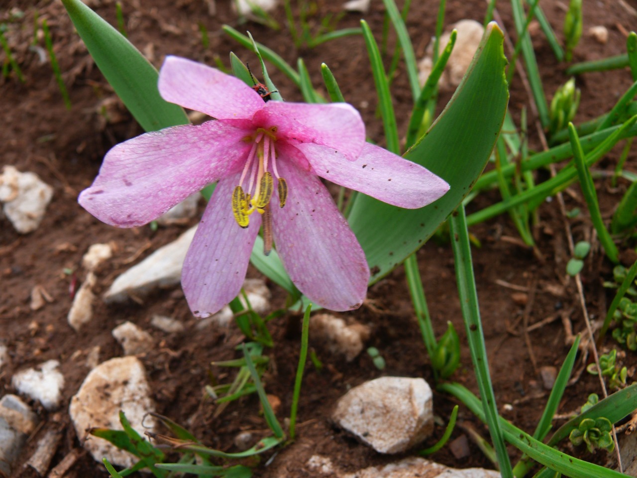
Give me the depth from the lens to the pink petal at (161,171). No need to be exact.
I'd estimate 11 cm.

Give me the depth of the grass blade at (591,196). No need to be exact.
I'd estimate 13 cm.

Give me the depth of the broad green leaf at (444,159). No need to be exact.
I'd estimate 11 cm.

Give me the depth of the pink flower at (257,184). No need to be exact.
I'd estimate 11 cm.

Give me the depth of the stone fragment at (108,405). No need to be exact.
I'd estimate 14 cm.

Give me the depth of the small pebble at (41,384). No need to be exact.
I'd estimate 14 cm.

